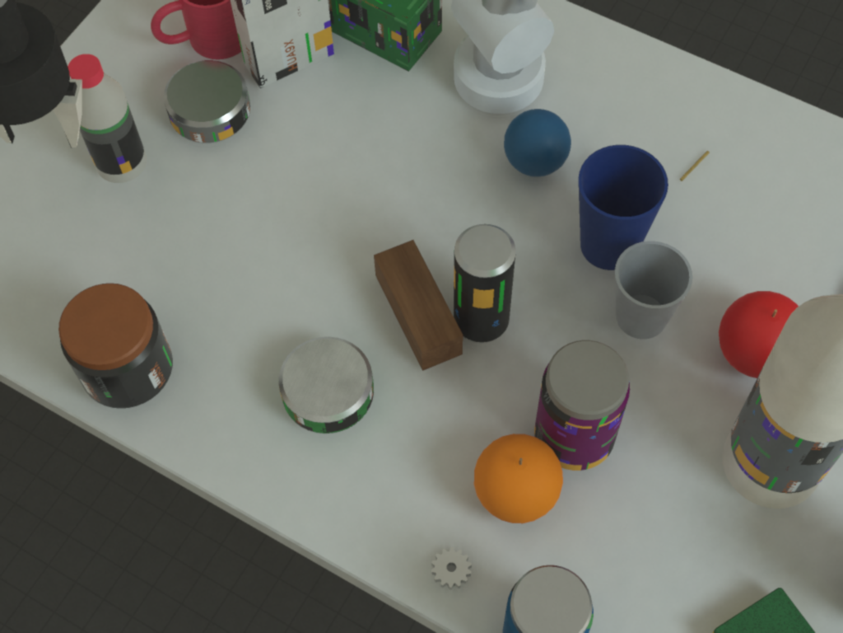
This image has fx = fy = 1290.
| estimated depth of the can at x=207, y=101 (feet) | 4.3 |
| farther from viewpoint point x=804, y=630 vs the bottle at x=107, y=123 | bottle at x=107, y=123 |
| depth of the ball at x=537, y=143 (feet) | 4.1 |
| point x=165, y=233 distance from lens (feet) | 4.2 |
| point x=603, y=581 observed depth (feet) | 3.6 |
